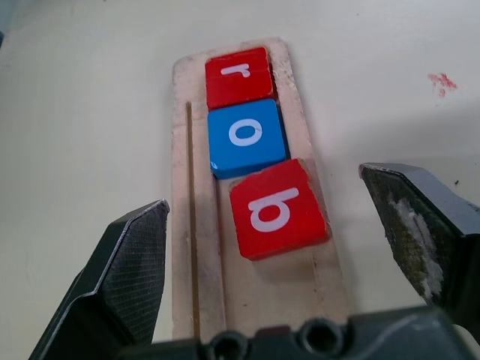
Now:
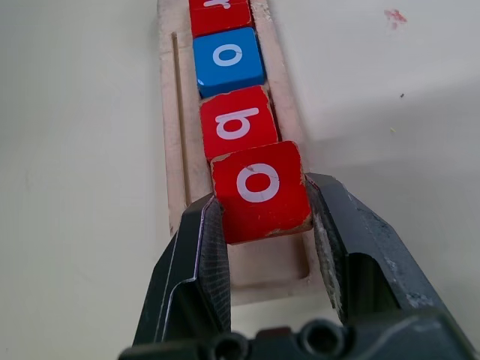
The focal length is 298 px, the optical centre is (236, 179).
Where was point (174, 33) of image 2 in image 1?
[188, 102]
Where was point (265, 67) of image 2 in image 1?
[288, 146]
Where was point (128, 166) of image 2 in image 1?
hidden
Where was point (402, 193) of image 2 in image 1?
hidden
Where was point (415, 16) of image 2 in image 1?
[467, 81]
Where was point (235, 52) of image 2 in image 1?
[254, 129]
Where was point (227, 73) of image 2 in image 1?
[244, 154]
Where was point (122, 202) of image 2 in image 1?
hidden
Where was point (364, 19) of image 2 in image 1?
[404, 84]
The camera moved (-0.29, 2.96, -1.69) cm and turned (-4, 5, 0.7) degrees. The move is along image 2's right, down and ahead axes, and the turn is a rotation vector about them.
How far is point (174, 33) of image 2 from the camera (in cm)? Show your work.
Match in image 1: (188, 102)
Lens distortion: small
Without the rotation = (188, 102) rotated by (4, -5, -0.7) degrees = (158, 78)
Shift in y = 78 - 33 = 45 px
Pixels from centre = 78 - 179 = -101 px
Depth = (focal length * move down - pixels from centre * move ahead) / shift = (298 * 2.96 - (-101) * (-1.69)) / 45 = (882.08 - 170.69) / 45 = 711.39 / 45 = 15.8 cm
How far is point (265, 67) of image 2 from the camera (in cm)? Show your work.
Match in image 1: (288, 146)
Lens distortion: small
Without the rotation = (288, 146) rotated by (4, -5, -0.7) degrees = (261, 125)
Shift in y = 125 - 67 = 58 px
Pixels from centre = 125 - 179 = -54 px
Depth = (focal length * move down - pixels from centre * move ahead) / shift = (298 * 2.96 - (-54) * (-1.69)) / 58 = (882.08 - 91.26) / 58 = 790.82 / 58 = 13.6 cm
